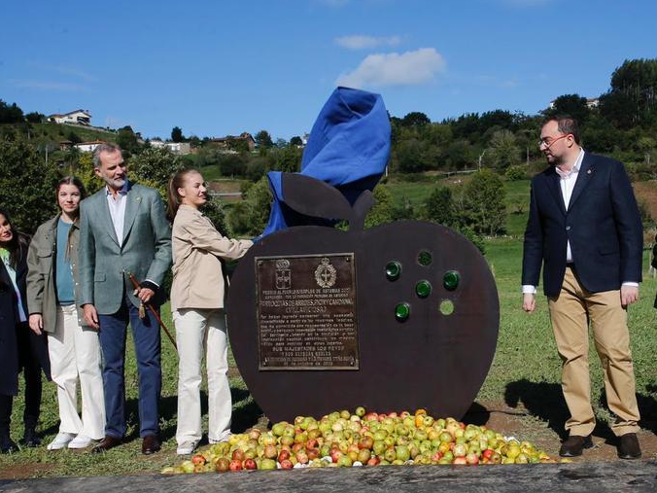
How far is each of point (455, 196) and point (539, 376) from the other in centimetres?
5590

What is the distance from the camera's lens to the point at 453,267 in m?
5.37

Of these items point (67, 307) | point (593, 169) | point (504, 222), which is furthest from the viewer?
point (504, 222)

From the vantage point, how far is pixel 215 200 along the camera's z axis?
5595 centimetres

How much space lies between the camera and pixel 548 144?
5.14 metres

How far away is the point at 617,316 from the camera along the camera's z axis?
16.7ft

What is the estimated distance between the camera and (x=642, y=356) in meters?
9.36

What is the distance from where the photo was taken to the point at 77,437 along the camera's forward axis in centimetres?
656

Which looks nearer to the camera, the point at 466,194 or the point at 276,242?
the point at 276,242

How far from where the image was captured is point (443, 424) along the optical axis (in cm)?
519

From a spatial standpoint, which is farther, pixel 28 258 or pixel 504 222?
pixel 504 222

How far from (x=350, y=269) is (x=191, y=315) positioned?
121cm

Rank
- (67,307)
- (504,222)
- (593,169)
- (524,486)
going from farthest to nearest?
(504,222)
(67,307)
(593,169)
(524,486)

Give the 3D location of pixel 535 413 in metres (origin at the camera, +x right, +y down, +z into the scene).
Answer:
(1.68, 1.37, 6.58)

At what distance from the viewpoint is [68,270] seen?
255 inches

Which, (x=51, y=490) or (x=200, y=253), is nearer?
(x=51, y=490)

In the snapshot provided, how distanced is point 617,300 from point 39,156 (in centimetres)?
5306

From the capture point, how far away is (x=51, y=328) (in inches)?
256

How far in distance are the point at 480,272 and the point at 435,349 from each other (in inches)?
23.5

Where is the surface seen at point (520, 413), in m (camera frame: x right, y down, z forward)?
(1.57, 1.37, 6.63)

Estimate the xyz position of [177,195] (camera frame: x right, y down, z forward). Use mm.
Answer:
(-1093, -367, 6177)

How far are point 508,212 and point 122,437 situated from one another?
191 ft

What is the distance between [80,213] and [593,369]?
5319mm
